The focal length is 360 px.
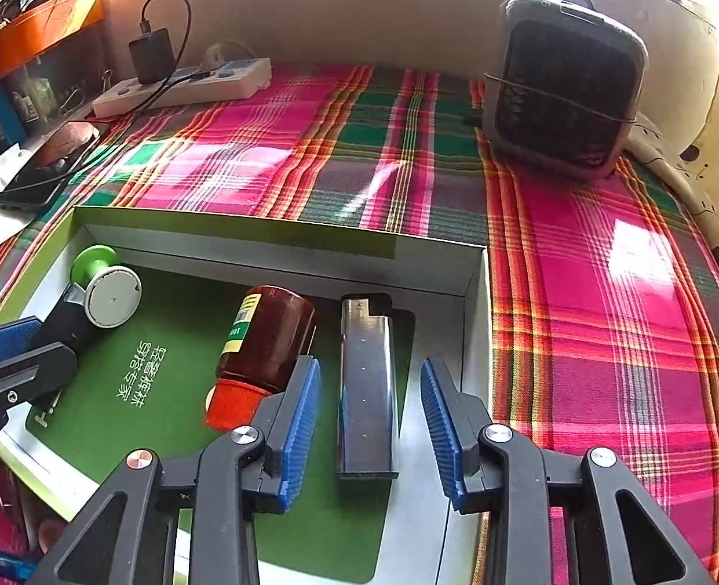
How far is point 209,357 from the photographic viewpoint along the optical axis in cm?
15.1

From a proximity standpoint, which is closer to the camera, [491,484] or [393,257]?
[491,484]

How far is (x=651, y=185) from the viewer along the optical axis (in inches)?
9.70

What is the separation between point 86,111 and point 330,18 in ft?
1.340

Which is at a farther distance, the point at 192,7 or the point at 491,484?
the point at 192,7

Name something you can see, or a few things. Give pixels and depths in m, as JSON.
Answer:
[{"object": "red-capped brown bottle", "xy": [265, 346], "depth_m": 0.120}, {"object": "dark glossy lighter", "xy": [368, 381], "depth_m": 0.134}]

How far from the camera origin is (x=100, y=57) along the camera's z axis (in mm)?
403

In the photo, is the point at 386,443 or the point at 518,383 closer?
the point at 386,443

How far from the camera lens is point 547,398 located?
0.139m

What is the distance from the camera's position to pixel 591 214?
8.44 inches

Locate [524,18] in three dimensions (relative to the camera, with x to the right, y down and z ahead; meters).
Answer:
(0.111, -0.184, 0.169)

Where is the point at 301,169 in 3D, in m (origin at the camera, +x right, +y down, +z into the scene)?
(-0.041, -0.087, 0.239)

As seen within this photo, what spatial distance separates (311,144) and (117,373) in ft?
0.693

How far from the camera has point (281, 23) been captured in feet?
1.178

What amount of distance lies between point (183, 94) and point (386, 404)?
0.391m

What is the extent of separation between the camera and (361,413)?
126mm

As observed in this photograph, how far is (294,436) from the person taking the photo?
8.3 centimetres

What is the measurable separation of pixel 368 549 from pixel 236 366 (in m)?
0.082
